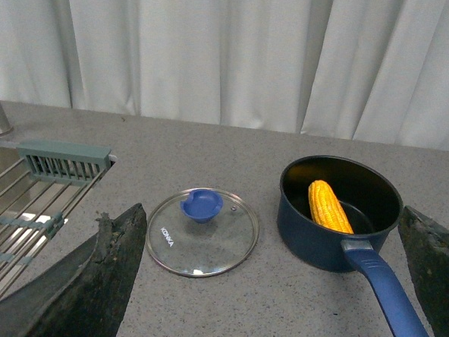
From the fingertips, how would one move along the gripper's axes to arrive at the handle at (400, 306)? Use cm.
Move the gripper 12.9 centimetres right, 17.8 centimetres down and 8.6 centimetres forward.
distance from fingertips to the pot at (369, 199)? Use cm.
Around 42.5 centimetres, I'd say.
